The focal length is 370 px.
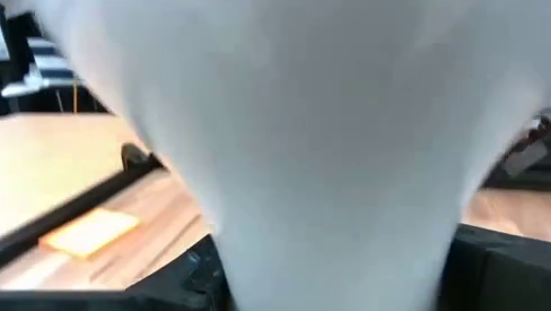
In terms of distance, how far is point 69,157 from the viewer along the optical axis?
70.7 cm

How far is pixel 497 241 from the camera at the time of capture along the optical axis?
0.066 metres

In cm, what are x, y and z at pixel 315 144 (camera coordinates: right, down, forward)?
(0.7, -0.2, 6.2)

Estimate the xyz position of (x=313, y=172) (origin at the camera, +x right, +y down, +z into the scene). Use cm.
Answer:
(0.7, 0.3, 6.5)

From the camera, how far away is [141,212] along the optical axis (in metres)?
0.465

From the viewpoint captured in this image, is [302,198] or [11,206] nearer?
[302,198]

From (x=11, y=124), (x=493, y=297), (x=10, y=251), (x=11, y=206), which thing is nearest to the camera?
(x=493, y=297)

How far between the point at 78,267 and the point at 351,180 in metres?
0.369

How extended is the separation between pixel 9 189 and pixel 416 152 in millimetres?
670

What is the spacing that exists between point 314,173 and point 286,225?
0.013 metres

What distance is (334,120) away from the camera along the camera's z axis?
60mm

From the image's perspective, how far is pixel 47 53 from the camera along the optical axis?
2003 mm

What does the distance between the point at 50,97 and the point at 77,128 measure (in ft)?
4.903

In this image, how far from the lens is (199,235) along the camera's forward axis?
402mm

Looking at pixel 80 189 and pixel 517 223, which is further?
pixel 80 189

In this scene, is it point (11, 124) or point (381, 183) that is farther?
point (11, 124)

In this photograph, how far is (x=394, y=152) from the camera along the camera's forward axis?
2.45 inches

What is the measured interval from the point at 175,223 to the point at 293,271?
0.383 meters

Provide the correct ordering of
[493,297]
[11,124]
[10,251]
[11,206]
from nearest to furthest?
1. [493,297]
2. [10,251]
3. [11,206]
4. [11,124]

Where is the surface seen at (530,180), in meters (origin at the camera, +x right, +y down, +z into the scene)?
(0.330, 0.032, 0.471)

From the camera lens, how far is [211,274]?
6.5 cm

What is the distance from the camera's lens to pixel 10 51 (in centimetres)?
318.1

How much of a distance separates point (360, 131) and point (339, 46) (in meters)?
0.014
